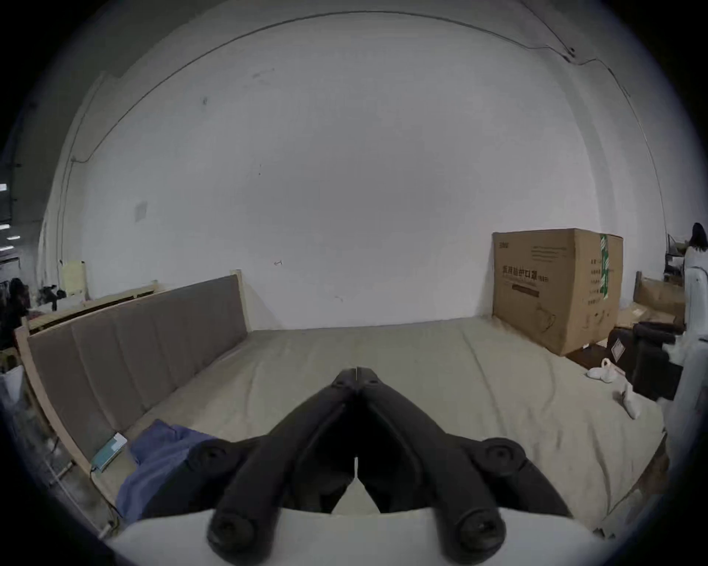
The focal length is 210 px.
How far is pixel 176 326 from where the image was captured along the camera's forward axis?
0.60 meters

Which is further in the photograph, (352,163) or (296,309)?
(296,309)

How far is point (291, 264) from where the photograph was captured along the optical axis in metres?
1.11

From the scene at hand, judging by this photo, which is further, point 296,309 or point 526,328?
point 296,309

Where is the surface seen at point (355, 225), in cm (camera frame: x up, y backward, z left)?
(30.3, -106.2, -0.7)

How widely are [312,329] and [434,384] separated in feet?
2.44

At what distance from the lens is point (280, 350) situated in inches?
34.75

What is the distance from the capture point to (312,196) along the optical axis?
104.6 cm

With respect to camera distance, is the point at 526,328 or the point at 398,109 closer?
the point at 526,328

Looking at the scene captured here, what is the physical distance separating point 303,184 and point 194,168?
34.70 inches

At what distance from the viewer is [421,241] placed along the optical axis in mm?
1056

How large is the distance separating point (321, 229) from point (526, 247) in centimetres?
103.5

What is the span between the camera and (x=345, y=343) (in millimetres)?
931

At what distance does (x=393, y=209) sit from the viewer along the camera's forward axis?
1.04 m

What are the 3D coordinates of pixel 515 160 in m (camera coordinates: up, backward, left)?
(0.776, -0.907, -1.009)

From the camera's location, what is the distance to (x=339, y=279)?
3.653ft

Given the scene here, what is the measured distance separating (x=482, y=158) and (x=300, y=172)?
106.2 centimetres

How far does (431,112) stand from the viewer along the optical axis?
0.91 m

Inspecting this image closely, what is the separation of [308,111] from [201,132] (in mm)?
853

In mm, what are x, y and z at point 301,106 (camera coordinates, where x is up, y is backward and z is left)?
(1074, -945, 322)

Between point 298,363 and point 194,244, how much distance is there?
3.575ft
